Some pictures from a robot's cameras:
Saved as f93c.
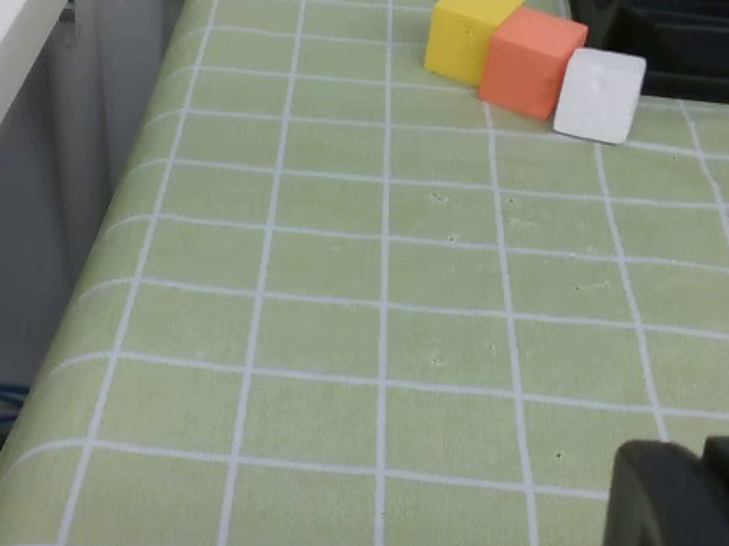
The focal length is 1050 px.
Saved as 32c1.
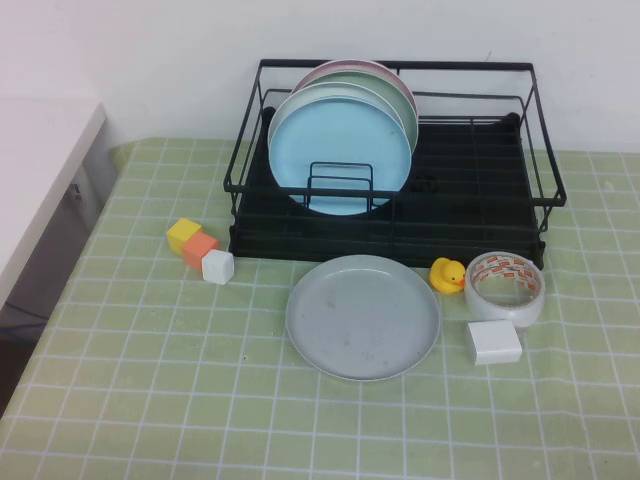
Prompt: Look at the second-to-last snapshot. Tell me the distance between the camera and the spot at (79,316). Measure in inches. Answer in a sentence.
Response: Its depth is about 15.5in.

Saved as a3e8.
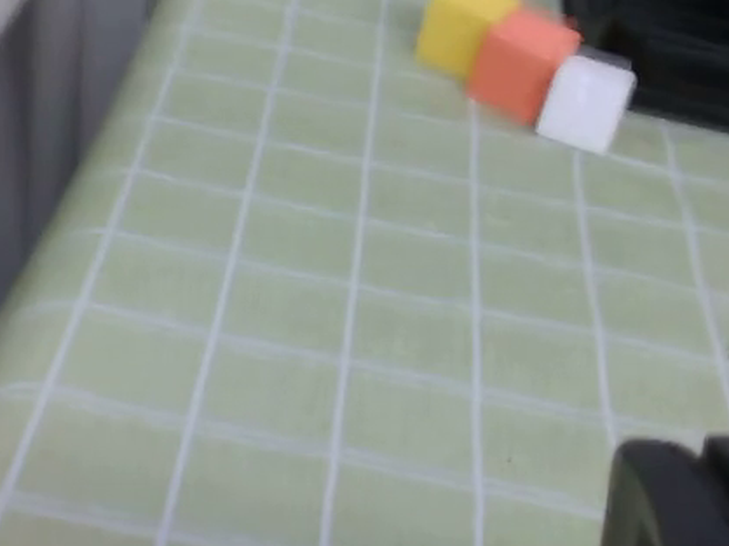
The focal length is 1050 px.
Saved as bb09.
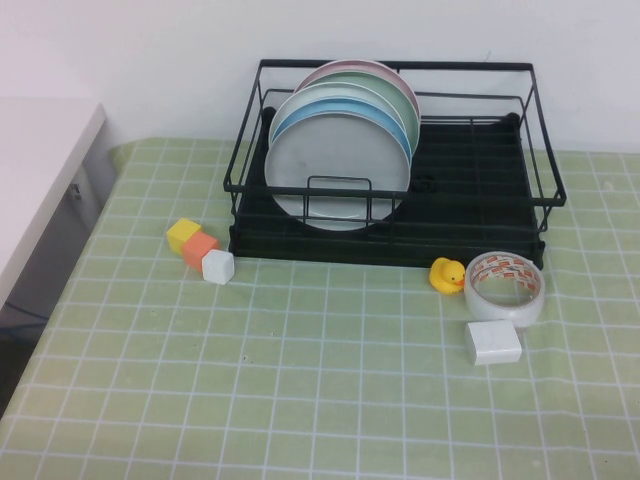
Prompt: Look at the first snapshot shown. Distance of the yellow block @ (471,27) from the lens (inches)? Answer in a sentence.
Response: The camera is 20.2in from the yellow block @ (471,27).

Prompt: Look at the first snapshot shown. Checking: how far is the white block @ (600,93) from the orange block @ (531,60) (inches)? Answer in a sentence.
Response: They're about 1.4in apart.

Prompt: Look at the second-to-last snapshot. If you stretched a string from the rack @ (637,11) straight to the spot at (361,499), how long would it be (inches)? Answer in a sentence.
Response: My estimate is 13.1in.

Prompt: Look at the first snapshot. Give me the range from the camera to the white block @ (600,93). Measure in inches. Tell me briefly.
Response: Roughly 19.2in from the viewpoint.

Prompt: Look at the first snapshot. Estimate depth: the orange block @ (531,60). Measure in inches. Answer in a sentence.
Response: It's 19.6in away.

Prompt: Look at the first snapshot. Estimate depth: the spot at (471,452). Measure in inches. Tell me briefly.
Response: Maybe 14.1in.

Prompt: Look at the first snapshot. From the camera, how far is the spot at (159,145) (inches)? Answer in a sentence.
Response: The spot at (159,145) sits about 18.6in away.

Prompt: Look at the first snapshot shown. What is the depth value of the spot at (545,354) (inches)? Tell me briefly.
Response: 15.6in.

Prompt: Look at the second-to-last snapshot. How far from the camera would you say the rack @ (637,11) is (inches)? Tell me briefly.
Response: 21.8in, roughly.

